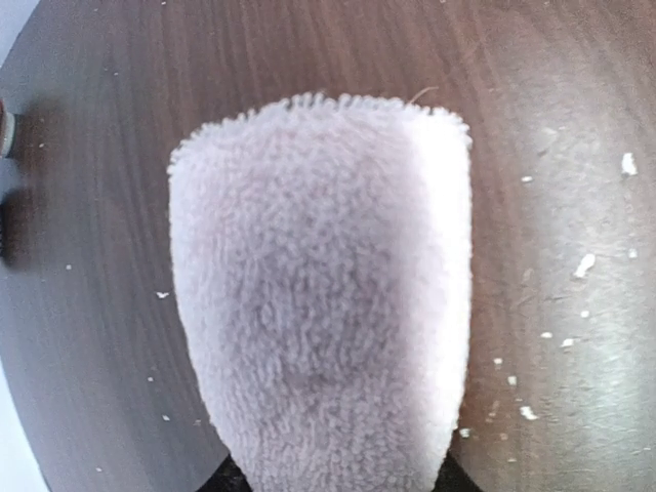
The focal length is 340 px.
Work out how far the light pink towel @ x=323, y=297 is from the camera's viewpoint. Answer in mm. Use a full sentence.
The estimated depth of the light pink towel @ x=323, y=297 from the camera is 52 mm.
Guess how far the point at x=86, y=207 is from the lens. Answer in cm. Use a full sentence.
Seen from the camera, the point at x=86, y=207 lies at a depth of 16.3 cm.
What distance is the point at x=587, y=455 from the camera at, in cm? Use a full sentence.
The estimated depth of the point at x=587, y=455 from the camera is 7.9 cm.
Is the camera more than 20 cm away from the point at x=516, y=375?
no
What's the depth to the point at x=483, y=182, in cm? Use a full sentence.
Relative to the camera, the point at x=483, y=182 sits at a depth of 8.9 cm.
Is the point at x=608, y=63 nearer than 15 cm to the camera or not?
yes
